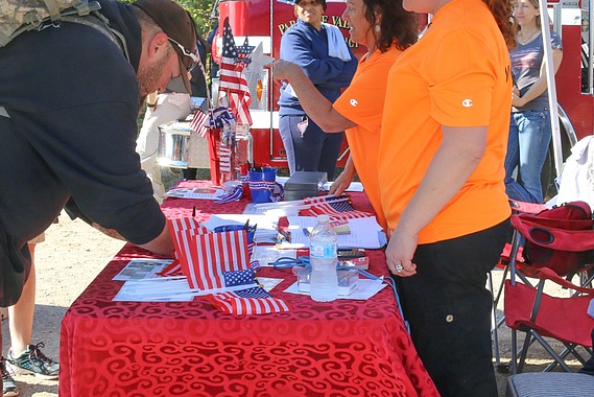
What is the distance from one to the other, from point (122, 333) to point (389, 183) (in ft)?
2.93

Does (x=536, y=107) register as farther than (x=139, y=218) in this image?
Yes

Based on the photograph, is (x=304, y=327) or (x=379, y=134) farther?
(x=379, y=134)

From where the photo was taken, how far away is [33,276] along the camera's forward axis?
371 cm

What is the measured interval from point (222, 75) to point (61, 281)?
1.75 m

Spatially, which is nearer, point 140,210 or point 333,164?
point 140,210

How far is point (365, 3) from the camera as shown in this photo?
11.1 ft

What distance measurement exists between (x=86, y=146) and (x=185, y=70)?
59 cm

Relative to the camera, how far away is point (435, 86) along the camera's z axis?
227 centimetres

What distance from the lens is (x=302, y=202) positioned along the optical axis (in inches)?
142

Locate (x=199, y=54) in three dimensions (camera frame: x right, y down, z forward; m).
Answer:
(-0.31, -0.46, 2.72)

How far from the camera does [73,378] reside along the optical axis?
221 centimetres

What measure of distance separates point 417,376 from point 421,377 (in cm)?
1

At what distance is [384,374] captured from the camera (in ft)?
7.19

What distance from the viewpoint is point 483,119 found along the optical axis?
7.34ft

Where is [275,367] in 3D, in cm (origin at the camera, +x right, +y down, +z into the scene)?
(-6, 44, 224)

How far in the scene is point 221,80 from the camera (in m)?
5.31

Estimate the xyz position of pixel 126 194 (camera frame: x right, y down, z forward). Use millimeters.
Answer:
(-434, -11, 2182)

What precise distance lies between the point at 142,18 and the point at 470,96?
37.9 inches

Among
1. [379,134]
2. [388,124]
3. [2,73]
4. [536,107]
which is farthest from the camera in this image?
[536,107]

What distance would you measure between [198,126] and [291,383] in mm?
2011

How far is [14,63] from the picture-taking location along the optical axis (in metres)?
2.13

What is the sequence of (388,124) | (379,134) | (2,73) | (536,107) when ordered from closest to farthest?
(2,73) → (388,124) → (379,134) → (536,107)
